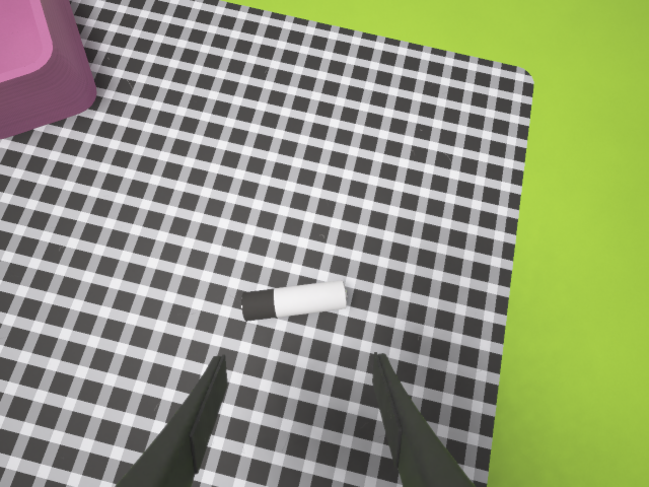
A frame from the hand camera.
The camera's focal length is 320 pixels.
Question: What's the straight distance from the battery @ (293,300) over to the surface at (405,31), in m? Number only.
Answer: 0.184

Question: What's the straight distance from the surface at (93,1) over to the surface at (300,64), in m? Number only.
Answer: 0.139

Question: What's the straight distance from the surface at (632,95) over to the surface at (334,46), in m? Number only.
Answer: 0.188

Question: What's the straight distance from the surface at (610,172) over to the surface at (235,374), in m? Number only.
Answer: 0.239

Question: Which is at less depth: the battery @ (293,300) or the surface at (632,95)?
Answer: battery @ (293,300)

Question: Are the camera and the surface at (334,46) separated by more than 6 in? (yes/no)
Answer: Yes

